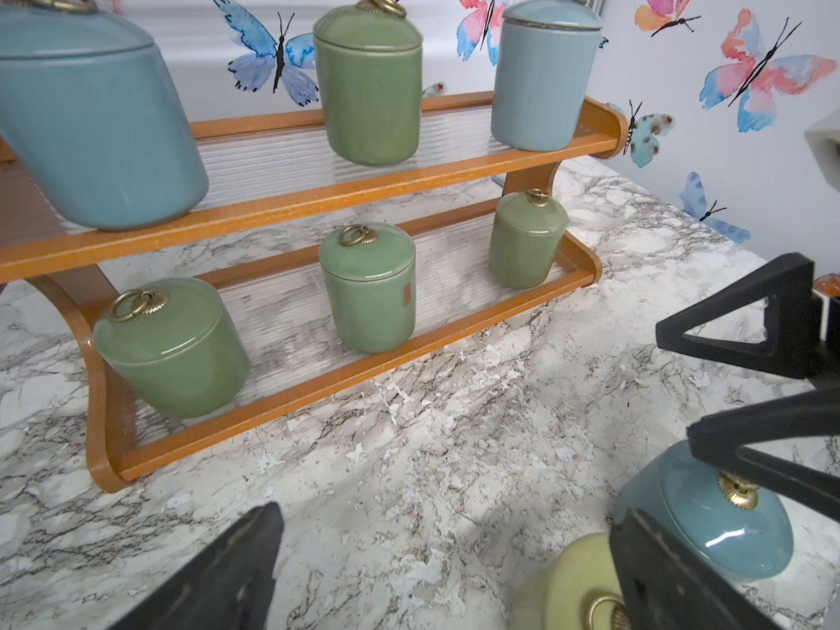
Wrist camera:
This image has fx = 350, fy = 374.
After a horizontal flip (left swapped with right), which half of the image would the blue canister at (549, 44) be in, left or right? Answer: left
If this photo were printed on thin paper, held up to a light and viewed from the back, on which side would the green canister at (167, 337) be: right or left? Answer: right
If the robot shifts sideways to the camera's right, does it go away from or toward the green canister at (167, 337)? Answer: away from
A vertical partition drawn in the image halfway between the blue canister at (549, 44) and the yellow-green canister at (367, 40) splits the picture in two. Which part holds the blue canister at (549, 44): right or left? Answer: right
